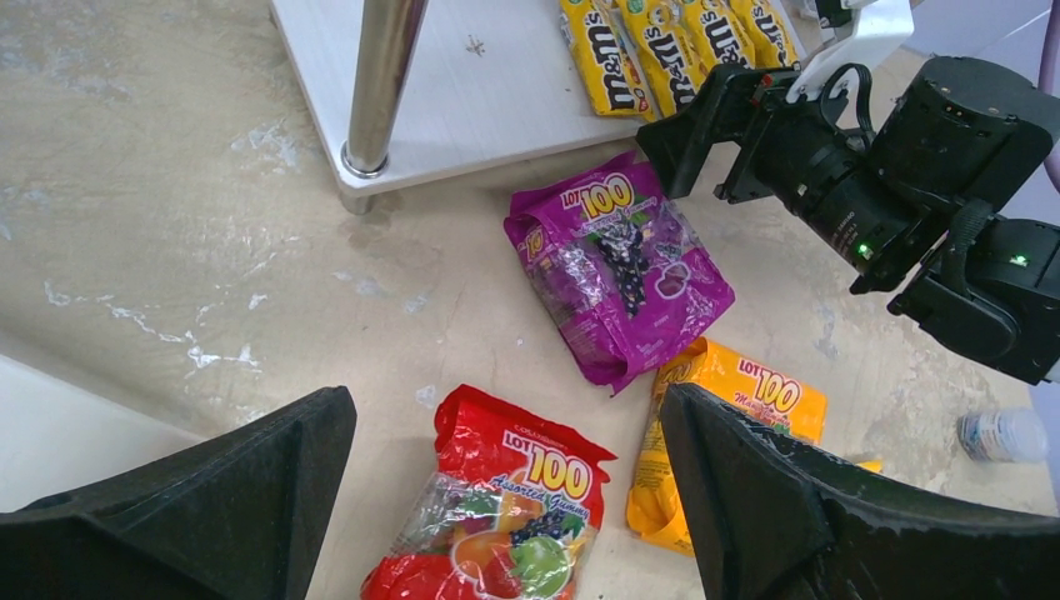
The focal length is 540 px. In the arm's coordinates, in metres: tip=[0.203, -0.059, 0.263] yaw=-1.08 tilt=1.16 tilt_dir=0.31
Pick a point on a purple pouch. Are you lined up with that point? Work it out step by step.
Purple pouch: pixel (634, 293)
Spot straight below the gripper: (390, 439)
Error right in the image ~ 0.174 m
Error up in the image ~ 0.113 m
Image right, in the arm's axes = (cos(yaw), sin(yaw)) = (cos(-1.08), sin(-1.08)) = (0.471, -0.882)
Image up, in the arm's axes = (-sin(yaw), cos(yaw)) = (0.882, 0.471)
Move = error right * image right + error up * image up = 0.174 * (0.471, -0.882) + 0.113 * (0.882, 0.471) = (0.182, -0.100) m
Target = tip + move = (0.203, -0.059) + (0.182, -0.100) = (0.385, -0.159) m
Distance to move = sqrt(0.182**2 + (-0.100)**2) = 0.208 m
Lined up (within 0.02 m)? 0.208 >= 0.02, so no
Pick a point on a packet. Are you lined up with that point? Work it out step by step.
Packet: pixel (498, 534)
Spot straight below the gripper: (390, 439)
Error right in the image ~ 0.056 m
Error up in the image ~ -0.056 m
Image right, in the arm's axes = (cos(yaw), sin(yaw)) = (cos(-1.08), sin(-1.08)) = (0.471, -0.882)
Image up, in the arm's axes = (-sin(yaw), cos(yaw)) = (0.882, 0.471)
Move = error right * image right + error up * image up = 0.056 * (0.471, -0.882) + (-0.056) * (0.882, 0.471) = (-0.023, -0.076) m
Target = tip + move = (0.203, -0.059) + (-0.023, -0.076) = (0.180, -0.135) m
Distance to move = sqrt((-0.023)**2 + (-0.076)**2) = 0.079 m
Lined up (within 0.02 m)? 0.079 >= 0.02, so no
